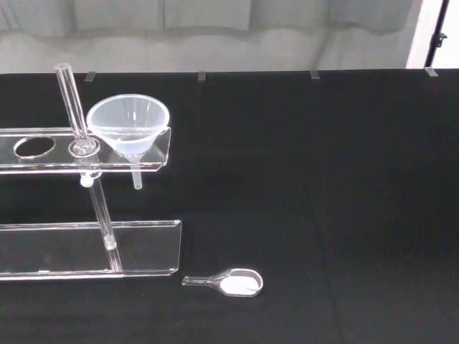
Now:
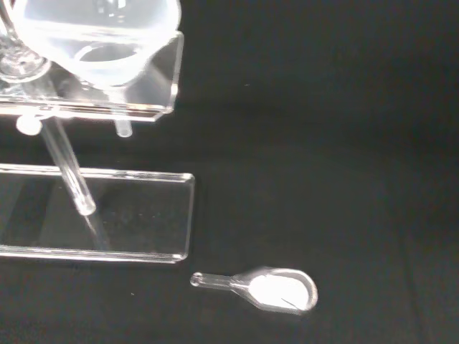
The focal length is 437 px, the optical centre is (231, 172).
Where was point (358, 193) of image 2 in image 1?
[291, 224]
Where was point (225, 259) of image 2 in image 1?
[203, 269]
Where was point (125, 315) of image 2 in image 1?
[139, 306]
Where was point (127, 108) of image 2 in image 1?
[140, 165]
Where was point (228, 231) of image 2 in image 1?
[205, 253]
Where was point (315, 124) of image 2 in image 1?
[262, 184]
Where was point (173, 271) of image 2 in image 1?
[169, 280]
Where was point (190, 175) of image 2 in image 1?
[179, 221]
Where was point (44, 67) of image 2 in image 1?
[97, 149]
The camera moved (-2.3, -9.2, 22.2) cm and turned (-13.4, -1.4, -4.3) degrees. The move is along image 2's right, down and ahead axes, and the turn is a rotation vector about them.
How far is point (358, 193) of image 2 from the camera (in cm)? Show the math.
In image 1: (291, 224)
Lens distortion: small
Corrected for the turn = (291, 224) rotated by (13.4, 1.4, 4.3) degrees = (302, 126)
Parallax in y = 126 - 193 = -67 px
Pixels from centre = 126 - 172 = -46 px
Depth = (focal length * move down - pixels from centre * move ahead) / parallax = (437 * (-9.2) - (-46) * 22.2) / (-67) = (-4020.4 - (-1021.2)) / (-67) = -2999.2 / (-67) = 44.8 cm
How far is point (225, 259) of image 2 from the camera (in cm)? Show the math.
In image 1: (203, 269)
Lens distortion: small
Corrected for the turn = (203, 269) rotated by (13.4, 1.4, 4.3) degrees = (211, 163)
Parallax in y = 163 - 259 = -96 px
Pixels from centre = 163 - 172 = -9 px
Depth = (focal length * move down - pixels from centre * move ahead) / parallax = (437 * (-9.2) - (-9) * 22.2) / (-96) = (-4020.4 - (-199.8)) / (-96) = -3820.6 / (-96) = 39.8 cm
